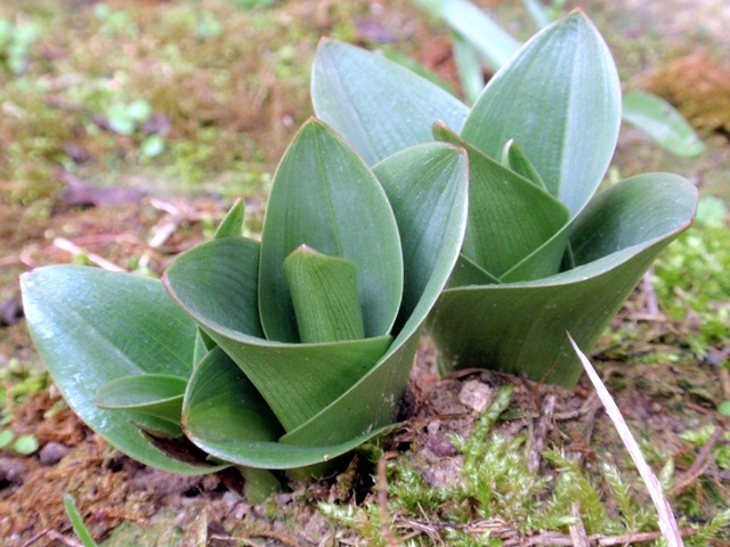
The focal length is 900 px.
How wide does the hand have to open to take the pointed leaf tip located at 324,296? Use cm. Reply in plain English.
The pointed leaf tip located at 324,296 is roughly 1.5cm across.
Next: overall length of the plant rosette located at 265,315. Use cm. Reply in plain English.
The span of the plant rosette located at 265,315 along its longest direction is 10.3cm.
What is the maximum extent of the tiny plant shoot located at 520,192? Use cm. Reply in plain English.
The maximum extent of the tiny plant shoot located at 520,192 is roughly 10.3cm.
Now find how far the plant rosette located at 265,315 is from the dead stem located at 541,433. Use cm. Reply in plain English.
As the crow flies, the dead stem located at 541,433 to the plant rosette located at 265,315 is 7.9cm.
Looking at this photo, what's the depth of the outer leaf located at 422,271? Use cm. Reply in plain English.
The range from the camera to the outer leaf located at 422,271 is 21.3cm.
